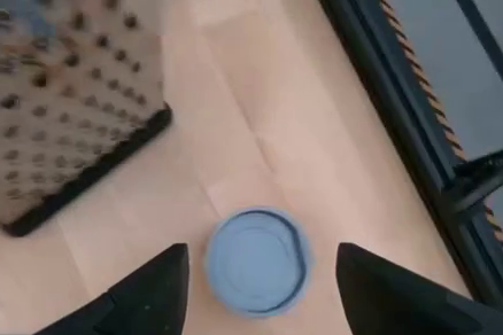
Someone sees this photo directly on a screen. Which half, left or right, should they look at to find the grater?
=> left
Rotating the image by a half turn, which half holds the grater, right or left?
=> right
